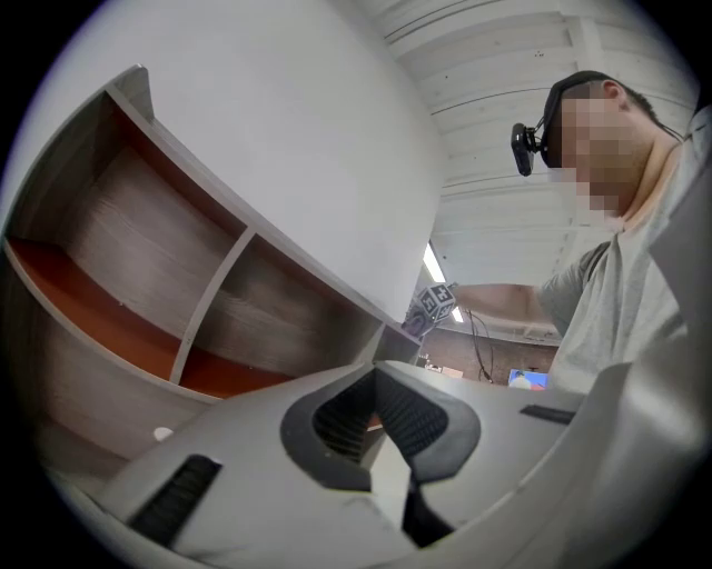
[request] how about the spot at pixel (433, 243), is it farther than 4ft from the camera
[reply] yes
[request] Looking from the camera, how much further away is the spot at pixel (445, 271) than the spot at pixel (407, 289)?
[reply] 7.7ft
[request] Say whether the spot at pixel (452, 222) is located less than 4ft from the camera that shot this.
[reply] no
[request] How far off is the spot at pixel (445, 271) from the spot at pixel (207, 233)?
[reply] 11.4ft
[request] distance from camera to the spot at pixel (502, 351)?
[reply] 13.8ft
